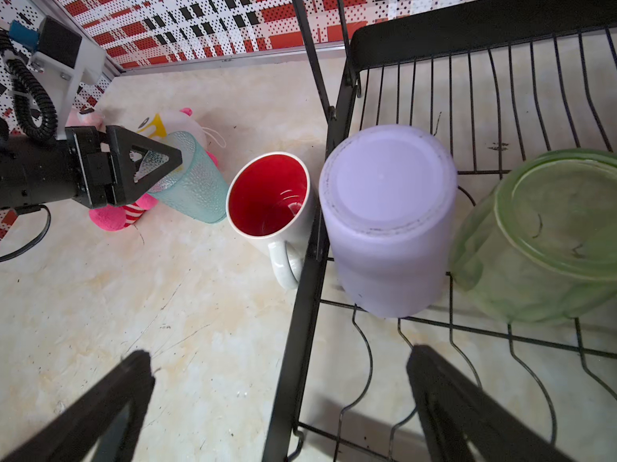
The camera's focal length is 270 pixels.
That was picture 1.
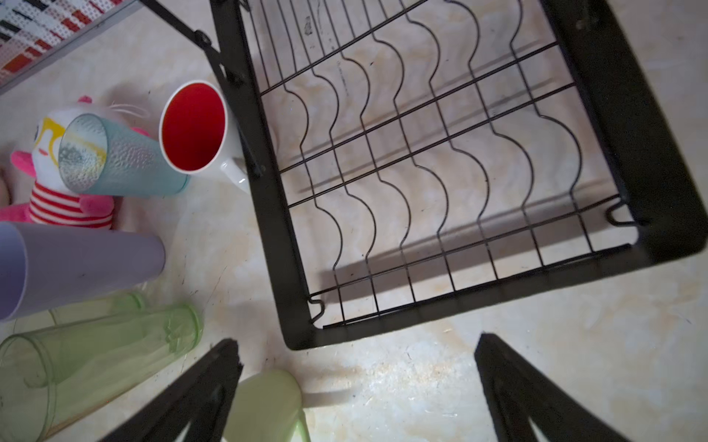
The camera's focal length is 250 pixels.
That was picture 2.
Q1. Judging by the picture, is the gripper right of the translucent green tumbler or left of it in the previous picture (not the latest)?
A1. left

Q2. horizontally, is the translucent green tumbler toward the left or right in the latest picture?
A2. left

